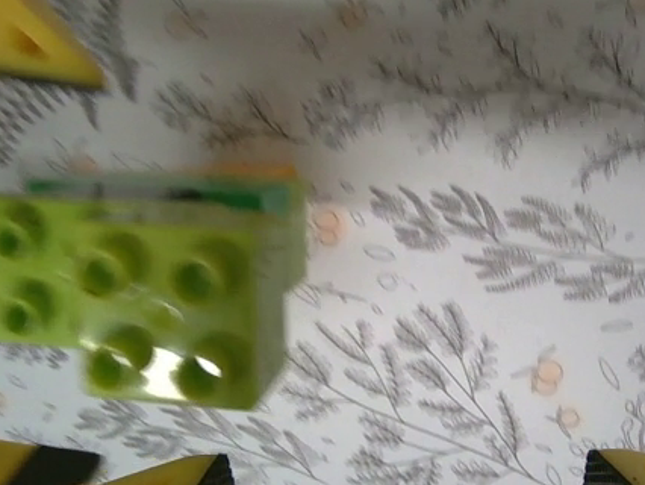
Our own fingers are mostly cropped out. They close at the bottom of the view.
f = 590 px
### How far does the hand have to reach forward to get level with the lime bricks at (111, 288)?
16 millimeters

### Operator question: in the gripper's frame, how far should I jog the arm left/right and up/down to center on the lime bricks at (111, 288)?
Left 49 millimeters, up 26 millimeters

